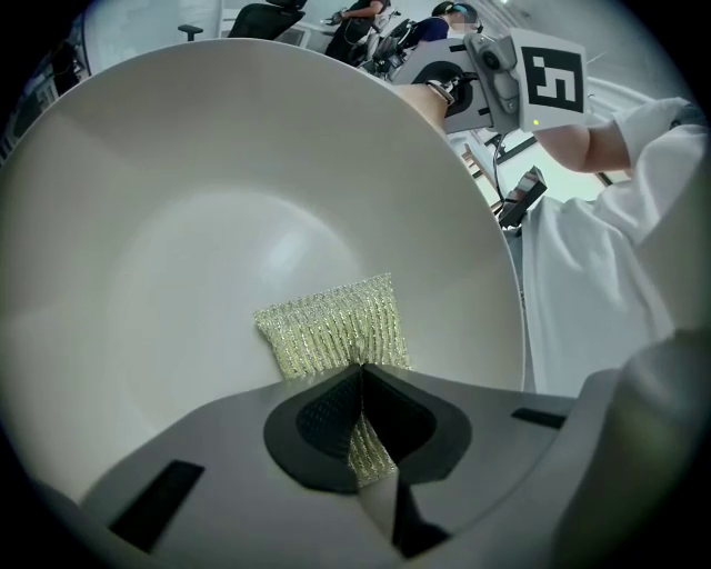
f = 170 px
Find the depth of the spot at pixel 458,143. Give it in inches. Somewhere near 37.4 inches.
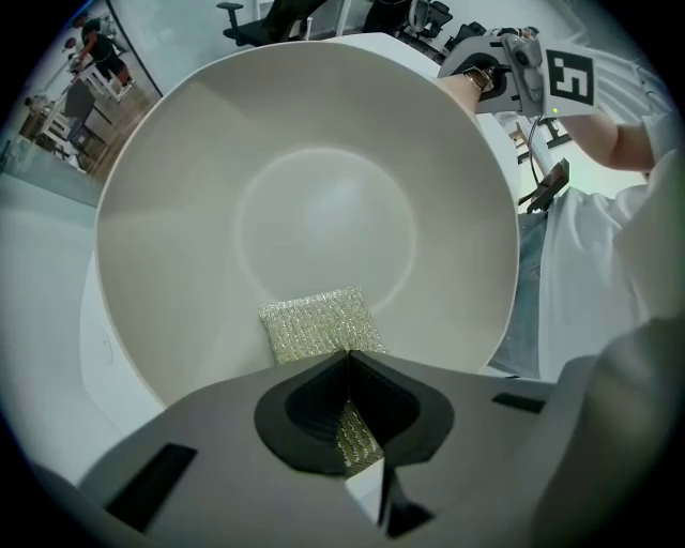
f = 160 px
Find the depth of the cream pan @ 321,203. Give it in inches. Somewhere near 5.6 inches.
